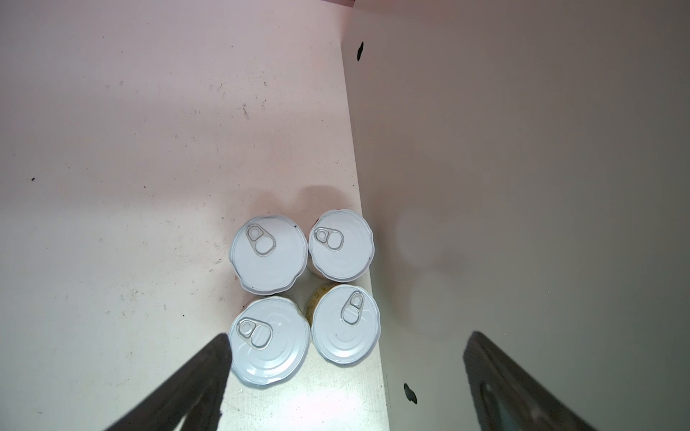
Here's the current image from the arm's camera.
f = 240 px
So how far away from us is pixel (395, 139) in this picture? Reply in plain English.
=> Estimated at 25.1 cm.
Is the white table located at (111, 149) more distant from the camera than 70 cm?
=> no
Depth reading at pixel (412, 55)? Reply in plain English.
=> Somewhere near 21.7 cm.
